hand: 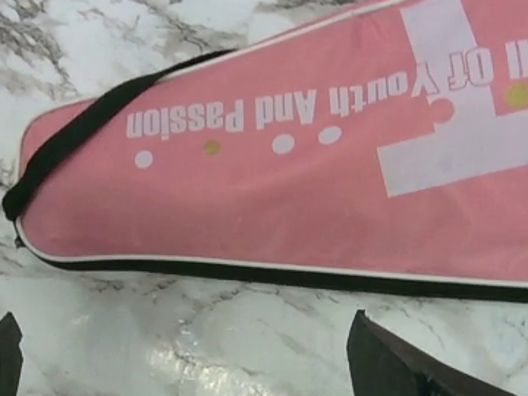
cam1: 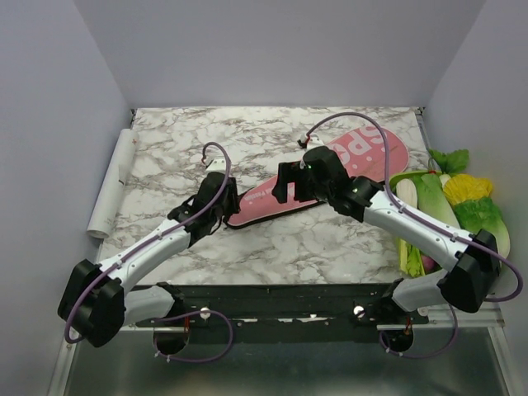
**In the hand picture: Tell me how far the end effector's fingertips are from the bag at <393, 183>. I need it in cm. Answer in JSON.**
{"result_cm": 17.2}

